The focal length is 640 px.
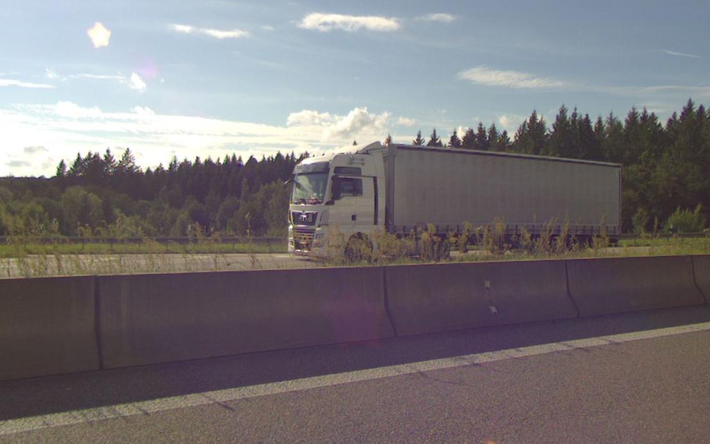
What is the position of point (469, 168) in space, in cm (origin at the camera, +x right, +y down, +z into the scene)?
(432, -195, 2503)

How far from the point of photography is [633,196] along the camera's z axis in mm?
31639

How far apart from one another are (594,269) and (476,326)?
3.30 metres

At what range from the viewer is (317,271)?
24.3 feet

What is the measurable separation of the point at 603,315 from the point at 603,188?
22615 millimetres

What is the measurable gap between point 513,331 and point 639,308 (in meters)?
3.31

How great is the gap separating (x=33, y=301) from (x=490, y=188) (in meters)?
22.2

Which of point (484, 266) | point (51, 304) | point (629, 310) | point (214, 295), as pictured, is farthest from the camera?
point (629, 310)

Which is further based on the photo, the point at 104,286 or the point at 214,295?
the point at 214,295

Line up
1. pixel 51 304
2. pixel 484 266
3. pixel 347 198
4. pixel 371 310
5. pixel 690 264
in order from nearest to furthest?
pixel 51 304
pixel 371 310
pixel 484 266
pixel 690 264
pixel 347 198

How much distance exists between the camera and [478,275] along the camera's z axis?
8.99 meters

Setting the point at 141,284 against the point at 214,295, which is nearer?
the point at 141,284

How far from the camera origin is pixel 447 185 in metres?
24.3

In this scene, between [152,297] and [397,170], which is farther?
[397,170]

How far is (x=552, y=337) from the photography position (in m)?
7.73

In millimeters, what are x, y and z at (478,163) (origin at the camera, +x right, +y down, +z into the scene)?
(4696, -2211, 25434)

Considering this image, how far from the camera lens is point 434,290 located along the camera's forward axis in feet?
27.8

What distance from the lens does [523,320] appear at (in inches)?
350

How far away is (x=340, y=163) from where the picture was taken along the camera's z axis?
2343 centimetres

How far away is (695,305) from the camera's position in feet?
35.3

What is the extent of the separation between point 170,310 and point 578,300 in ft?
20.9

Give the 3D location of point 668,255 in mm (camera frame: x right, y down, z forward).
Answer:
(5412, 556, 11850)

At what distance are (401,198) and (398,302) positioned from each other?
49.7 ft
